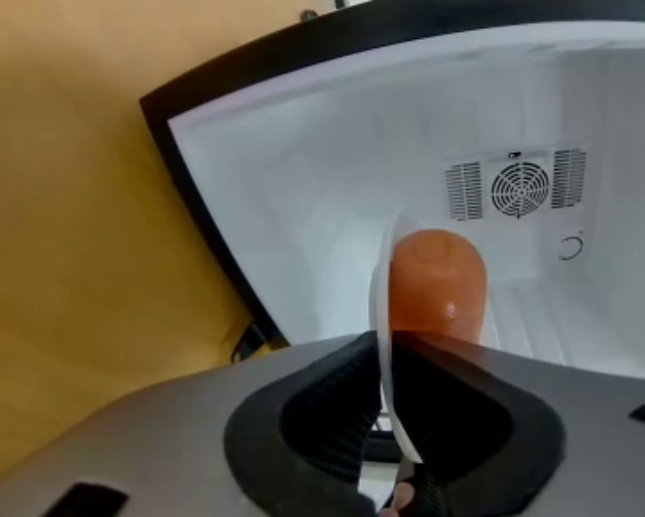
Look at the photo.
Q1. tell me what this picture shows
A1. a gripper with black fingers holds a thin white dish edge-on, with a rounded orange object beside it, in front of a white compartment with vents that looks like a small fridge.

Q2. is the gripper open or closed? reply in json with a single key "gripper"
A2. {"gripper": "closed"}

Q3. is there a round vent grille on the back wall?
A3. yes, there is

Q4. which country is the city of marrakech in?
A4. marrakech is in morocco.

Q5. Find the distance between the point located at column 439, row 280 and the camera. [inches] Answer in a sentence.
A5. Relative to the camera, the point located at column 439, row 280 sits at a depth of 4.2 inches.

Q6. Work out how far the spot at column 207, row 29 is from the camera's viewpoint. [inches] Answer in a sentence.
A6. The range from the camera to the spot at column 207, row 29 is 8.5 inches.

